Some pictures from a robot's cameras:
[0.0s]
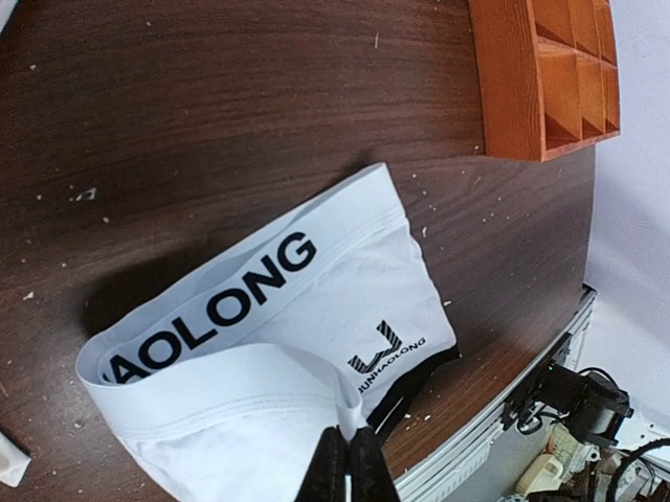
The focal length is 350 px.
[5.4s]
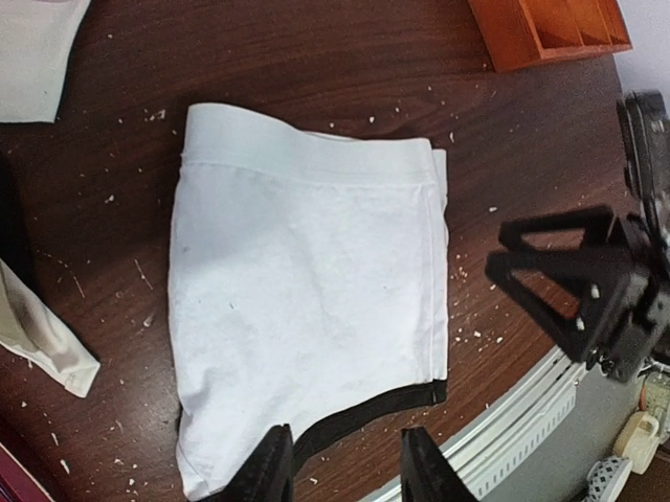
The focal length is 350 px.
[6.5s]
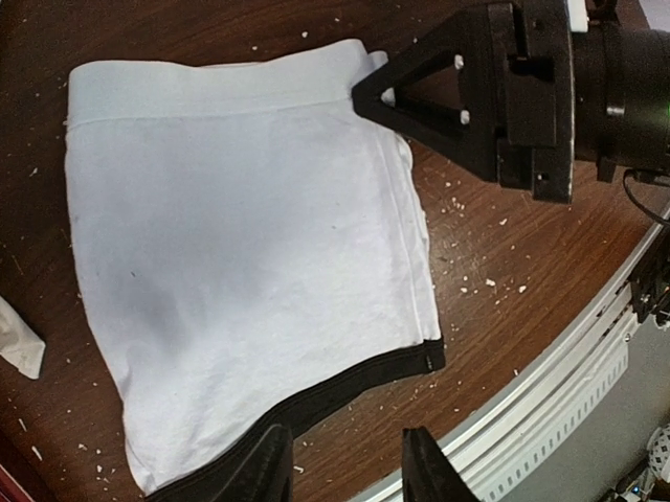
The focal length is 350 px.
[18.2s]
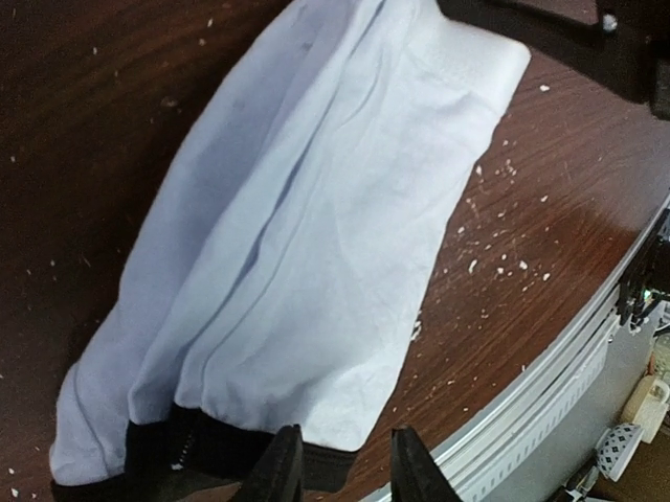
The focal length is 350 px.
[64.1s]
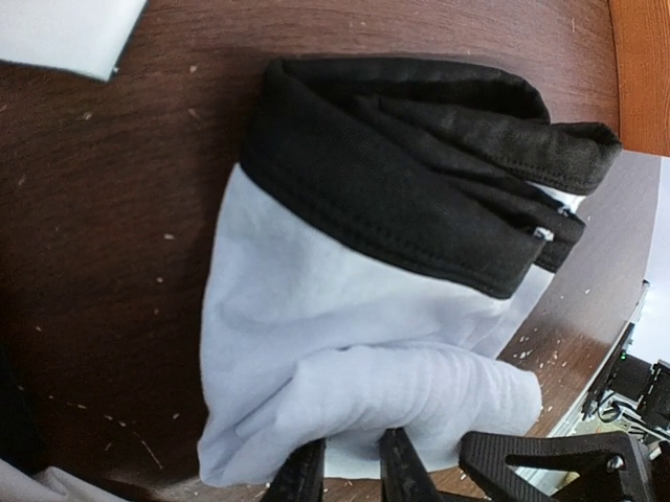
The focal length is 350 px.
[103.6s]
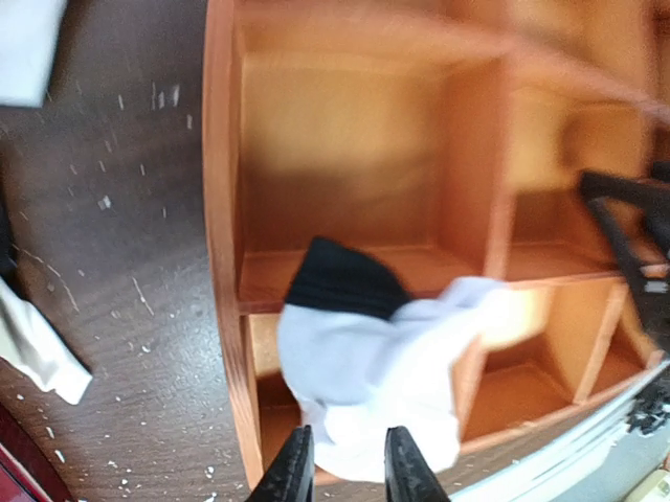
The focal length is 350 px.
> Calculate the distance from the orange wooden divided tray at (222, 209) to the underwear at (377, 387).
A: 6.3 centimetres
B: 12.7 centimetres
A: 6.3 centimetres
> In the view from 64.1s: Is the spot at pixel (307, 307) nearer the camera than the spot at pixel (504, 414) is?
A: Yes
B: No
A: Yes
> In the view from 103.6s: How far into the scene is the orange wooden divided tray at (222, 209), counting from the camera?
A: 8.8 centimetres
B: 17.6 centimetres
A: 8.8 centimetres
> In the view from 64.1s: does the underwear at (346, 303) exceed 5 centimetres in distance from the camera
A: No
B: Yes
B: Yes
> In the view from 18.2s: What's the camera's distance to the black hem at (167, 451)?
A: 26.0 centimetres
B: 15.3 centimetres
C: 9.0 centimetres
C: 9.0 centimetres
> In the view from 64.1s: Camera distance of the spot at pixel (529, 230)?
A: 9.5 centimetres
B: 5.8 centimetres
A: 9.5 centimetres
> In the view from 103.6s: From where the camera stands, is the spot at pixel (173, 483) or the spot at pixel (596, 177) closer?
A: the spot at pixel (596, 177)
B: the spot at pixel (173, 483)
A: the spot at pixel (596, 177)
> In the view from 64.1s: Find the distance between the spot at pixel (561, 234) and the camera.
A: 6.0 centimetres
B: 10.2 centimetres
B: 10.2 centimetres
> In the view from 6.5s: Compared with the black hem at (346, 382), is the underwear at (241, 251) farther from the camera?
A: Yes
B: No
B: No
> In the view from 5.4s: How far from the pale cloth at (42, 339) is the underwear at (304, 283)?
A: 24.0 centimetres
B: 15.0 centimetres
B: 15.0 centimetres
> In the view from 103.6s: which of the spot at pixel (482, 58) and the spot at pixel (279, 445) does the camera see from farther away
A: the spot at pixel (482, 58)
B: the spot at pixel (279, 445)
B: the spot at pixel (279, 445)
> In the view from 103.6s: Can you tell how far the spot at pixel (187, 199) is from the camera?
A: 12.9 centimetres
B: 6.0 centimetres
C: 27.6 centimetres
A: 12.9 centimetres
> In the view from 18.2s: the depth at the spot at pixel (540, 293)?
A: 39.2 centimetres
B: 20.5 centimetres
B: 20.5 centimetres
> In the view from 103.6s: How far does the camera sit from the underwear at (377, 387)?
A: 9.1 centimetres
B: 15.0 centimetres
A: 9.1 centimetres
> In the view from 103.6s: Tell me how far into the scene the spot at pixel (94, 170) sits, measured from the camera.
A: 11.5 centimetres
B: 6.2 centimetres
A: 11.5 centimetres
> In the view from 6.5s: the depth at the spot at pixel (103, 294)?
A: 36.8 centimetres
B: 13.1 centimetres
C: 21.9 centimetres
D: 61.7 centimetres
B: 13.1 centimetres
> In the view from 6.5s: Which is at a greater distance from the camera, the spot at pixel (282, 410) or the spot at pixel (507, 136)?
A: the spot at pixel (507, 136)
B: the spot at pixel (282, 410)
B: the spot at pixel (282, 410)
